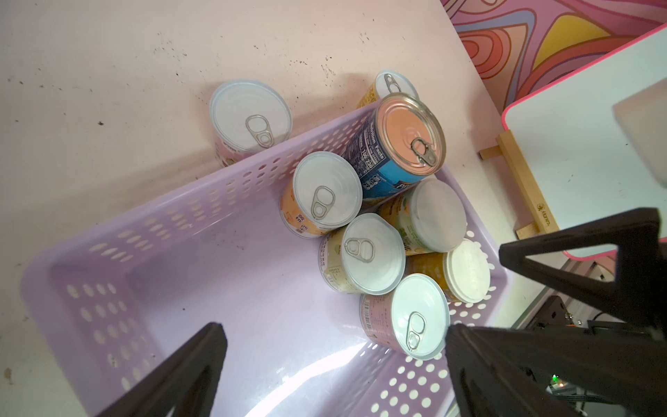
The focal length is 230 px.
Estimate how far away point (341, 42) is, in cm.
39.1
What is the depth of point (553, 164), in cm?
39.6
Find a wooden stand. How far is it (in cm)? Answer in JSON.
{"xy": [529, 182], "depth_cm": 40.2}
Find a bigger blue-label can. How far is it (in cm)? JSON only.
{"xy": [393, 155], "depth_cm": 21.3}
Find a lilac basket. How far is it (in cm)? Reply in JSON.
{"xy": [172, 223], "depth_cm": 18.2}
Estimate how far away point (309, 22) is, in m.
0.375
